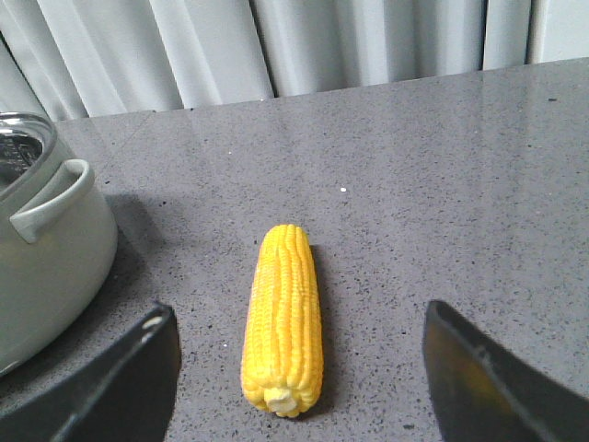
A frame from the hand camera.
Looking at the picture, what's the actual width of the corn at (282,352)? Roughly 48 millimetres
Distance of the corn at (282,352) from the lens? Roughly 269 millimetres
